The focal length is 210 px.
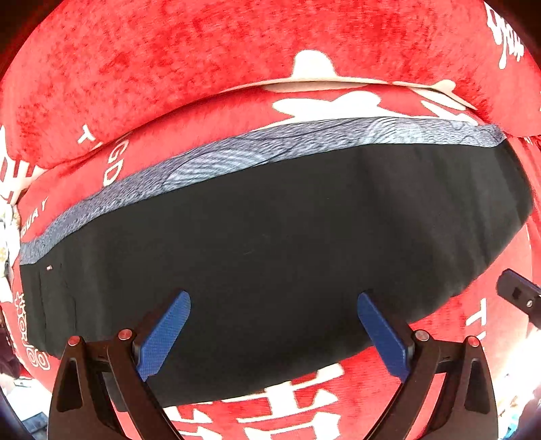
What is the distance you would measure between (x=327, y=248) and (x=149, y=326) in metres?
0.111

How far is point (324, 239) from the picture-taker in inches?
5.26

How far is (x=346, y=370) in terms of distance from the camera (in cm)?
11.8

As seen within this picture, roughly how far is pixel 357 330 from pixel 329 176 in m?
0.109

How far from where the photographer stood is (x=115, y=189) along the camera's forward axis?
0.158 meters

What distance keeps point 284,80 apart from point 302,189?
4.16 inches

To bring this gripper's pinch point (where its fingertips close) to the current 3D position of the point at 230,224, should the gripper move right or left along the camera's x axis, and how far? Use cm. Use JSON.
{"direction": "left", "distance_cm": 2.8}

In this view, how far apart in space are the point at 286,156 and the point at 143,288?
0.150m

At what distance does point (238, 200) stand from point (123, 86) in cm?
14.4

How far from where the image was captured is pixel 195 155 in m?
0.155

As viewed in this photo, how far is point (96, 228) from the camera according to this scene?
0.479 ft

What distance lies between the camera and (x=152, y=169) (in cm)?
15.8

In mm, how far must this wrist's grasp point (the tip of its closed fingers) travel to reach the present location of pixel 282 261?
17

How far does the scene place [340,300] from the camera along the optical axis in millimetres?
123

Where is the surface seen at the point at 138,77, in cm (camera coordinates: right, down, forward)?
(-10.6, -12.2, 10.7)

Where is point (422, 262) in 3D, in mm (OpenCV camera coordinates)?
(112, 24, 125)

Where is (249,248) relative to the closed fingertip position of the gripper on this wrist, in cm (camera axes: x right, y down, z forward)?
(-1.5, -2.3, 0.5)

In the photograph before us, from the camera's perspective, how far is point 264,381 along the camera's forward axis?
4.53 inches

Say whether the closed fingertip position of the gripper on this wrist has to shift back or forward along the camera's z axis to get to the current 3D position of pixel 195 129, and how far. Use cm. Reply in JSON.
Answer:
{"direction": "forward", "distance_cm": 4.2}

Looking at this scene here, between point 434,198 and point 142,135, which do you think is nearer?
point 434,198

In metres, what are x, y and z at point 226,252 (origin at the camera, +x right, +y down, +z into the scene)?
(-0.030, 0.015, 0.136)

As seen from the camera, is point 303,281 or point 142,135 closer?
point 303,281

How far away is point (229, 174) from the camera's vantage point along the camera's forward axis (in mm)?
149

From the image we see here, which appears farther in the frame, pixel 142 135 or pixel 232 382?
pixel 142 135

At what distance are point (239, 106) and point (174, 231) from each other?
13.1 centimetres
